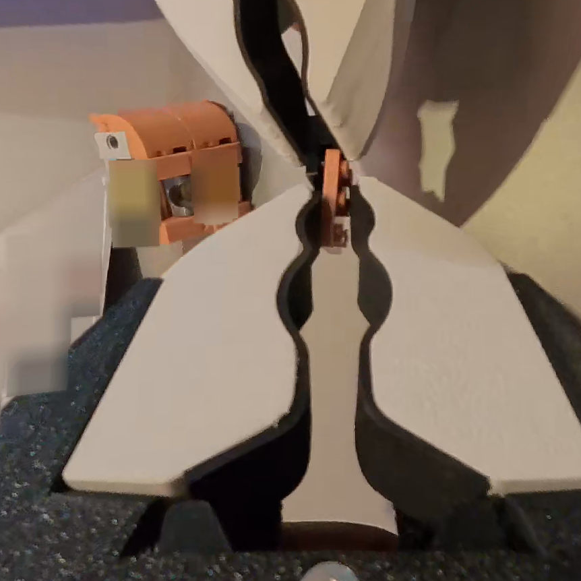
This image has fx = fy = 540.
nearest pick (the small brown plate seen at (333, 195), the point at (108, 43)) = the small brown plate seen at (333, 195)
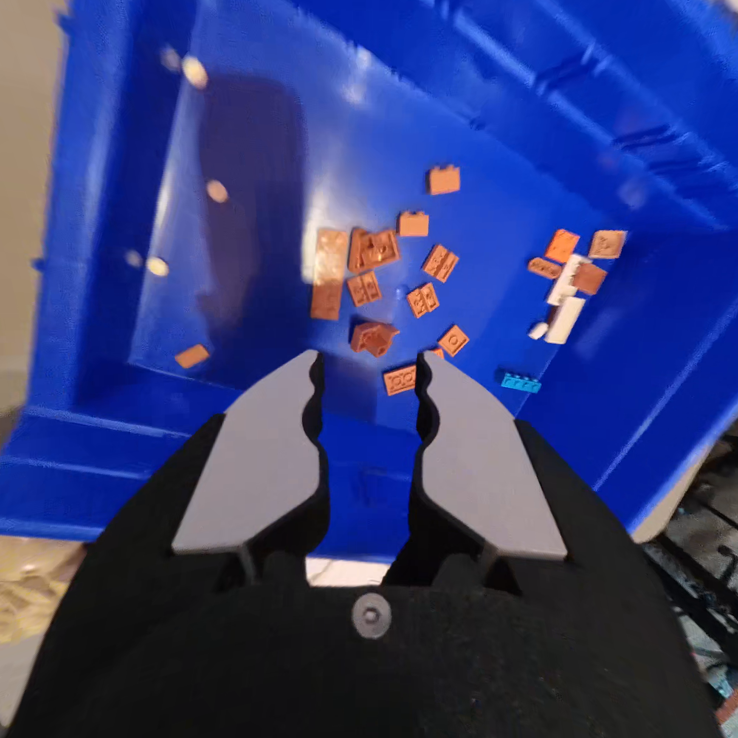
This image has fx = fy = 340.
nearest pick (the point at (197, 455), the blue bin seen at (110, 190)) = the point at (197, 455)
